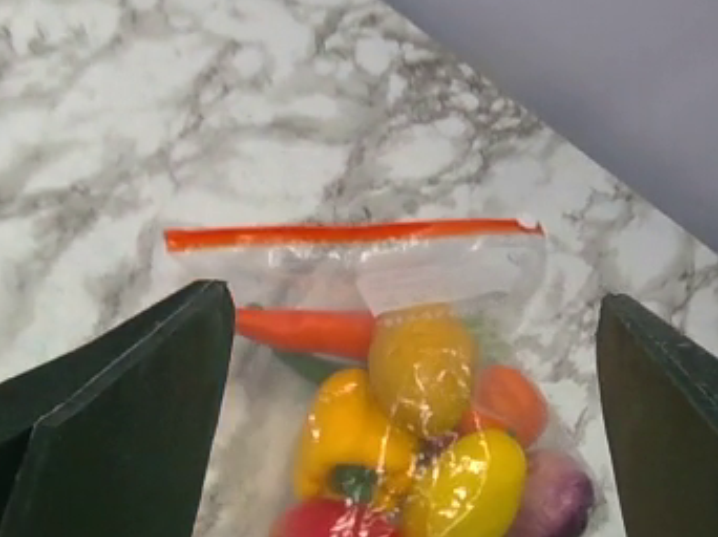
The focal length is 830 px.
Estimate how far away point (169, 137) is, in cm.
63.0
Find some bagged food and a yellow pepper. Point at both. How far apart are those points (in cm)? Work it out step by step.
Bagged food: at (433, 473), depth ≈ 44.7 cm
Yellow pepper: at (355, 458), depth ≈ 45.5 cm
Difference across the image ≈ 4.3 cm
Depth difference = 45.5 - 44.7 = 0.8 cm
Distance = sqrt(difference across the image^2 + depth difference^2) = sqrt(4.3^2 + 0.8^2) = 4.4 cm
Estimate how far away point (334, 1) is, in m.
0.805
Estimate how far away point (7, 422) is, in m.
0.084
